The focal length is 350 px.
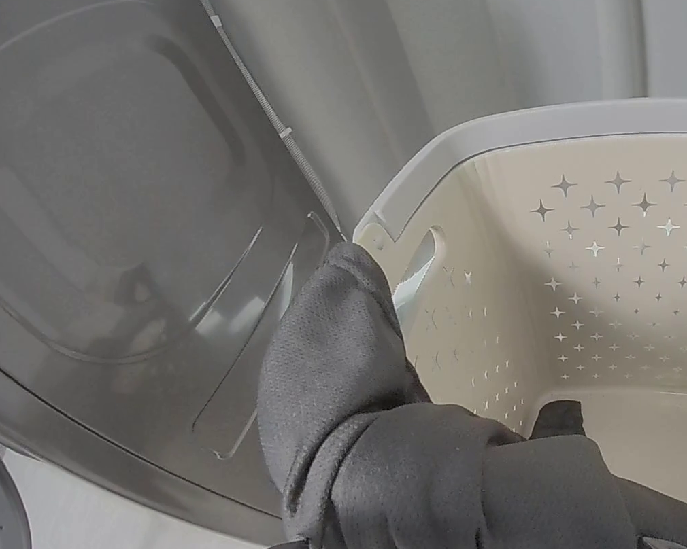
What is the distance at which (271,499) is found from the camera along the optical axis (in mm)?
297

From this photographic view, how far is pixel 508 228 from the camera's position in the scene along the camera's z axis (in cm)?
27.9

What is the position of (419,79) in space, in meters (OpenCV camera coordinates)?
(0.085, -0.266, 0.463)

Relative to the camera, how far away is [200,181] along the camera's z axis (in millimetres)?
333

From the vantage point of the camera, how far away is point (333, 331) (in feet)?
0.481

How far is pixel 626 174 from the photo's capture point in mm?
207

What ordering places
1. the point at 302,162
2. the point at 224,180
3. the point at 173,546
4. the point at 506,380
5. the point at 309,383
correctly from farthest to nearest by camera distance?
1. the point at 173,546
2. the point at 302,162
3. the point at 224,180
4. the point at 506,380
5. the point at 309,383

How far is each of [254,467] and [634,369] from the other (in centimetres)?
41.7

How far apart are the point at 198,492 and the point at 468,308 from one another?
26.0 centimetres

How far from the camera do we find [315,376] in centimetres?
13.0

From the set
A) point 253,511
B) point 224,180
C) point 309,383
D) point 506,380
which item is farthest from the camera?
point 224,180

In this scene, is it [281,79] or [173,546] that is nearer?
[281,79]

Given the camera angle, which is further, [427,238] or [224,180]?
[224,180]

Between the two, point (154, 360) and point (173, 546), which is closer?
point (154, 360)

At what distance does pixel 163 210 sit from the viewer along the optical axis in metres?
0.296

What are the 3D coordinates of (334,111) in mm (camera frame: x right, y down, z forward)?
(-23, -253, 562)

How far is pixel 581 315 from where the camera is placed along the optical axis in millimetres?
295

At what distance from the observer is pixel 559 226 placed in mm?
259

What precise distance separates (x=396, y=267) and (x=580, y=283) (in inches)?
7.59

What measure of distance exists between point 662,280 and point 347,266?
269 mm

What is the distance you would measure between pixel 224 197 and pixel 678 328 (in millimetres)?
455

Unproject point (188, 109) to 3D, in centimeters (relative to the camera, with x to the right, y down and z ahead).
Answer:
(-14.8, -15.5, 33.2)

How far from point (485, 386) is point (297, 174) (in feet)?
1.085
